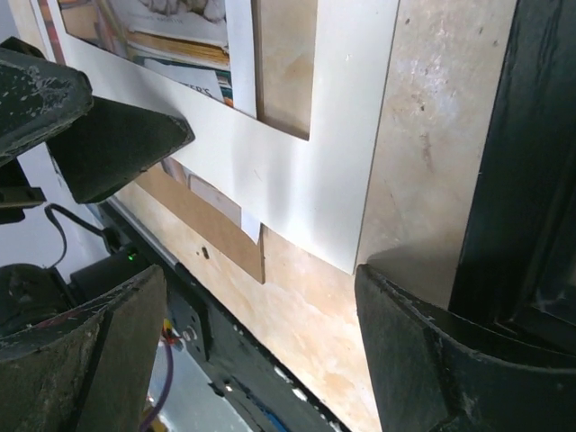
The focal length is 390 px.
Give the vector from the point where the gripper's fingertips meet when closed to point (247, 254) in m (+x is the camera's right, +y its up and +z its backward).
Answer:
(-0.012, 0.001, -0.064)

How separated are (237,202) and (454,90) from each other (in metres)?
0.121

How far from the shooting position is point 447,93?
9.9cm

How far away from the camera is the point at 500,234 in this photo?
0.094 meters

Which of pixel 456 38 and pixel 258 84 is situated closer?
pixel 456 38

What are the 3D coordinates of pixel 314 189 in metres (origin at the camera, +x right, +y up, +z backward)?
(0.010, 0.010, -0.151)

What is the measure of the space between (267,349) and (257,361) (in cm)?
1.7

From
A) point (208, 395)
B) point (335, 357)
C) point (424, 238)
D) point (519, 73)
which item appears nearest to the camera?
point (519, 73)

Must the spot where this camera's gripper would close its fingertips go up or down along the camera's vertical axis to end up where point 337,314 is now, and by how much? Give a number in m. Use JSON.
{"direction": "down", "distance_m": 0.023}

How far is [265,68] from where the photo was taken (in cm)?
14.4

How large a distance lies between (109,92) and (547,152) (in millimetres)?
269

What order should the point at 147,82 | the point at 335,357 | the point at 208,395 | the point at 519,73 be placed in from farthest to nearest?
the point at 208,395, the point at 147,82, the point at 335,357, the point at 519,73

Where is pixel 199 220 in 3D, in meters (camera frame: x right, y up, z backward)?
(-0.056, -0.003, -0.243)

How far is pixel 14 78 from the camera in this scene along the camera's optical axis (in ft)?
0.358

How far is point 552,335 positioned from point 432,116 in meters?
0.060

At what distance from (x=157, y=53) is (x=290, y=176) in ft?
0.336

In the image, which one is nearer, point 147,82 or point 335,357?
point 335,357

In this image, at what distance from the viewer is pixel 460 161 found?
10.4cm

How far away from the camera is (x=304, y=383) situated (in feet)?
0.752

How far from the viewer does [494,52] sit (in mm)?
88

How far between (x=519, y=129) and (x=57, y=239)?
67.7 centimetres

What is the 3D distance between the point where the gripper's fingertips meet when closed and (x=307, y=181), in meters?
0.039

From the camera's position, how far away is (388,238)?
0.440ft

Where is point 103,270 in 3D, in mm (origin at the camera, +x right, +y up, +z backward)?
(-161, -47, -330)

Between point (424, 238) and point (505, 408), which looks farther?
point (424, 238)

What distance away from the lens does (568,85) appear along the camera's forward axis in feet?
0.242

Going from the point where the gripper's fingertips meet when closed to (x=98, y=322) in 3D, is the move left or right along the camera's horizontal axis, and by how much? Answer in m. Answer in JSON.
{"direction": "left", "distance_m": 0.033}
